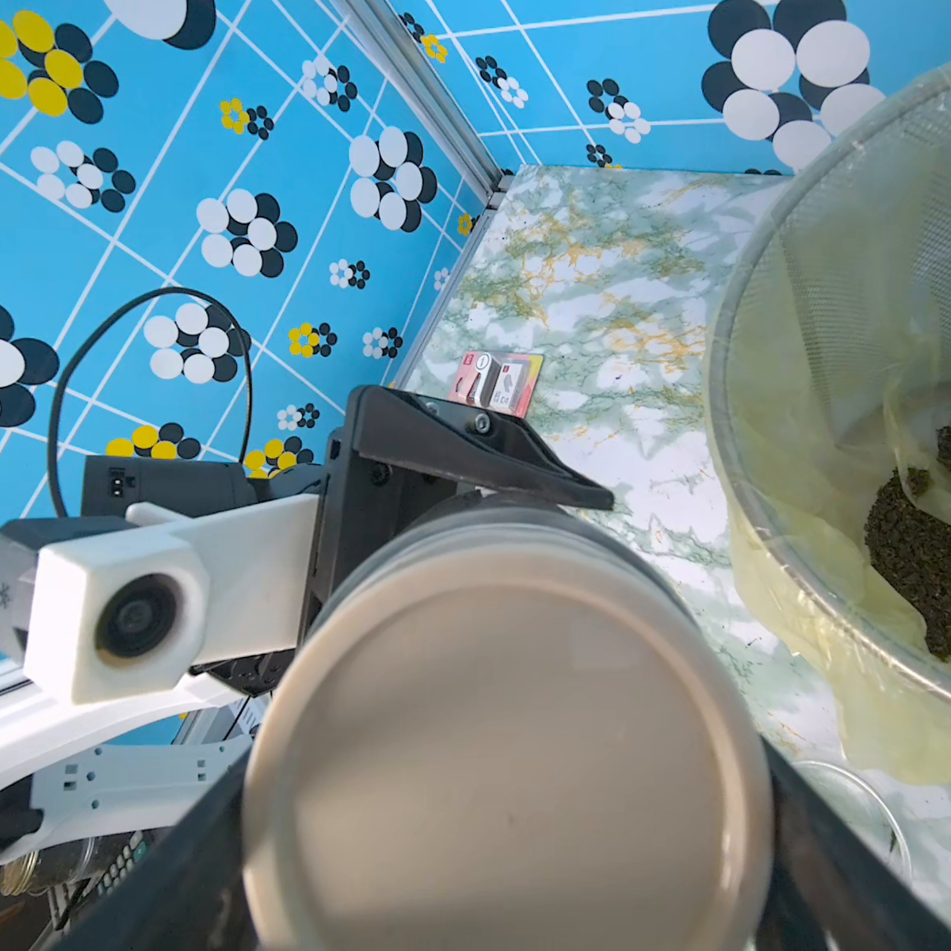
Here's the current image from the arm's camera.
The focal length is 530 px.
[INFO] lateral move to align with the beige lid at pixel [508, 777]: 0.3 cm to the right.
